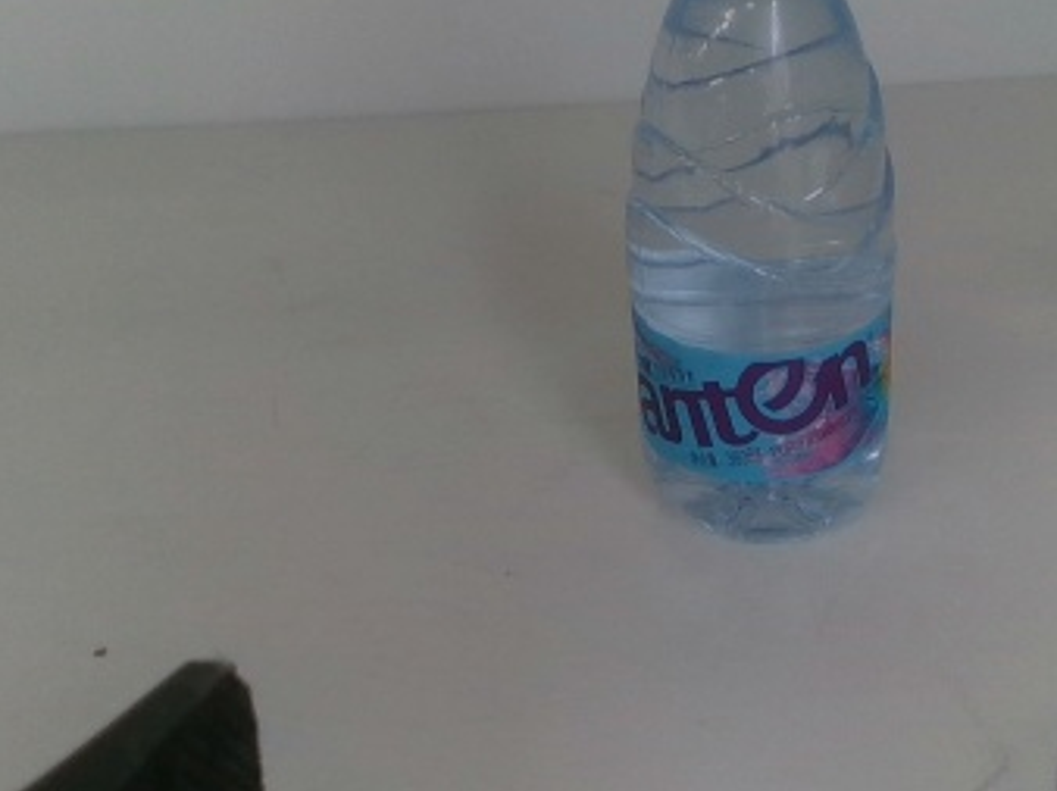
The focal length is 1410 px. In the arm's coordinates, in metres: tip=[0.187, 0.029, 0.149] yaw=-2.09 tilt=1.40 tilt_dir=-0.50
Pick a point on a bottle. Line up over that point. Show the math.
Bottle: pixel (758, 154)
Going straight down, the gripper lands: below the picture
Gap right in the picture: about 0.027 m
Gap up in the picture: about 0.202 m
Picture right, in the arm's axes = (cos(yaw), sin(yaw)) = (cos(-2.09), sin(-2.09)) = (-0.496, -0.868)
Picture up, in the arm's axes = (-sin(yaw), cos(yaw)) = (0.868, -0.496)
Move = gap right * picture right + gap up * picture up = 0.027 * (-0.496, -0.868) + 0.202 * (0.868, -0.496) = (0.162, -0.124) m
Target = tip + move = (0.187, 0.029) + (0.162, -0.124) = (0.349, -0.095) m
Distance to move = sqrt(0.162^2 + (-0.124)^2) = 0.204 m
Already lined up (within 0.02 m)? 0.204 >= 0.02, so no
